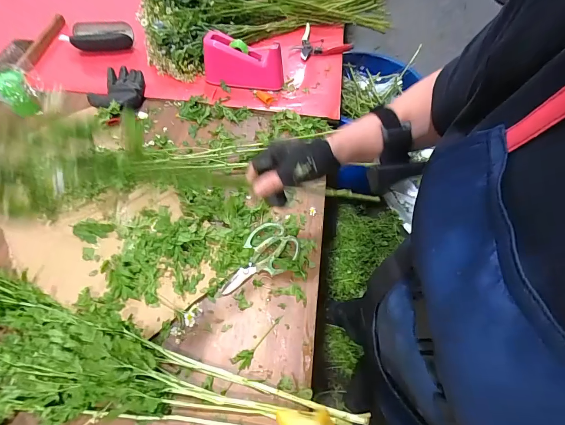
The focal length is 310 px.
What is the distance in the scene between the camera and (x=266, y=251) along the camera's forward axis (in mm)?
577

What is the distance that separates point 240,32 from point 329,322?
106.2cm

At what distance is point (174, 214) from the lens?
0.60 metres

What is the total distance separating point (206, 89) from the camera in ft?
2.75

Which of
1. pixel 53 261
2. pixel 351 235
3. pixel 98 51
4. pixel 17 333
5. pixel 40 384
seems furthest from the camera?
pixel 351 235

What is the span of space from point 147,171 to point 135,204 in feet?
0.23

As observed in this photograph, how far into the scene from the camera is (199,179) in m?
0.66

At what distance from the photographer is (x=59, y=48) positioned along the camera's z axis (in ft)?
2.90

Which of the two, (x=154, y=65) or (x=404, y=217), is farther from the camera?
(x=404, y=217)

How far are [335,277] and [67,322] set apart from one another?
1045mm

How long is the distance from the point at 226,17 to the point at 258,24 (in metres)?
0.11

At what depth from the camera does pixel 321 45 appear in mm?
989

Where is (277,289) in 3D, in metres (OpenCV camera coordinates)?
(-0.009, 0.133, 0.541)

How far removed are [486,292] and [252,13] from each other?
1.06 metres

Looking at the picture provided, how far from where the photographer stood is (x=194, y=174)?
65.7cm

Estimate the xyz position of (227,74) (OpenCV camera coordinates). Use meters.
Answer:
(-0.148, -0.368, 0.833)

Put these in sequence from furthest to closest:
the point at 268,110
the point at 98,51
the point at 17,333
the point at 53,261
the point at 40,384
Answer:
the point at 98,51, the point at 268,110, the point at 53,261, the point at 17,333, the point at 40,384

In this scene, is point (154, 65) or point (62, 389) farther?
point (154, 65)

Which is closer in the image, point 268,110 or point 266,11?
point 268,110

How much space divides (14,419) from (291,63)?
945 mm

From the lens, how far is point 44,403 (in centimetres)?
42.2

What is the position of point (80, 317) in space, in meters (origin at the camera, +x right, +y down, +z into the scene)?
(-0.313, 0.162, 0.483)

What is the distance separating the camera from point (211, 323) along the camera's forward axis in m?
0.51
